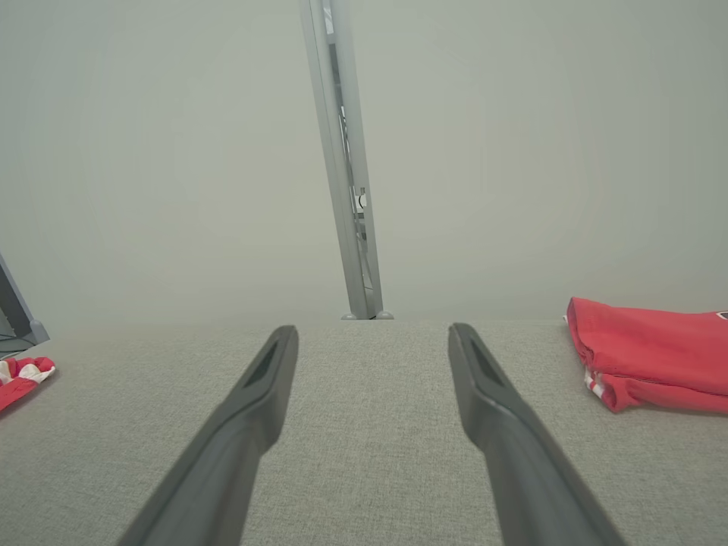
1. For my depth test, please say which of the spot at column 96, row 302 and the spot at column 10, row 478 is the farther object.
A. the spot at column 96, row 302
B. the spot at column 10, row 478
A
2. For my depth test, please say which of the spot at column 151, row 215 and the spot at column 25, row 370 is the farther object.
A. the spot at column 25, row 370
B. the spot at column 151, row 215
B
3. For my depth test, please say which of the spot at column 613, row 240 and the spot at column 506, row 409 is the farther object.
A. the spot at column 613, row 240
B. the spot at column 506, row 409
A
4. What's the z-distance of the spot at column 397, row 345 from the camera?
A. 5 inches
B. 16 inches
C. 9 inches
D. 28 inches
B
